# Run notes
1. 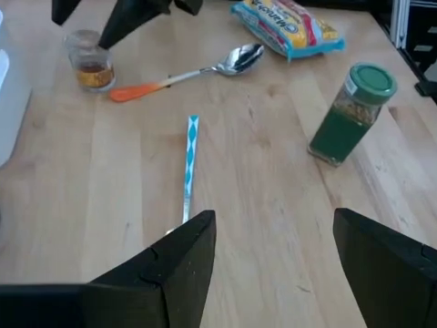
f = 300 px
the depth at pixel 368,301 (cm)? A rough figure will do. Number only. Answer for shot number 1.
8
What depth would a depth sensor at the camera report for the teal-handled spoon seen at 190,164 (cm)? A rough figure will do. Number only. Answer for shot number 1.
30
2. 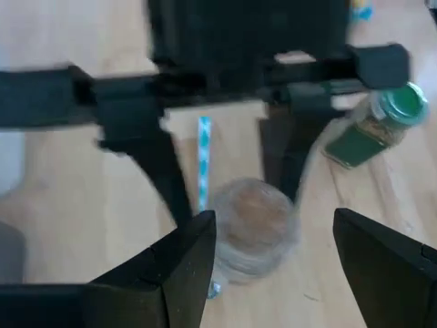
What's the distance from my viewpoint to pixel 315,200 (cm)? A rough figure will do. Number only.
30
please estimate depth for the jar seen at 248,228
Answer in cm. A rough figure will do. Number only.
11
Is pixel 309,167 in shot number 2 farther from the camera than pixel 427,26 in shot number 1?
No
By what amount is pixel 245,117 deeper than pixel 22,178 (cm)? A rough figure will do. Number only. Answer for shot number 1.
7
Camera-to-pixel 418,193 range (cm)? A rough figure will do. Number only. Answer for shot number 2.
32
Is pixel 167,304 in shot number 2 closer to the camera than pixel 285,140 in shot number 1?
Yes
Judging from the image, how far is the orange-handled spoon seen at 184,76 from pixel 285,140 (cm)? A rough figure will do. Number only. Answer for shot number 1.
15
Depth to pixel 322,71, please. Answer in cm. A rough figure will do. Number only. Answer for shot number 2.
14
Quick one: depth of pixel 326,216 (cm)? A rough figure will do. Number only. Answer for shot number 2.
30
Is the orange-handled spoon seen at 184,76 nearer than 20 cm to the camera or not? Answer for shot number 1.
No
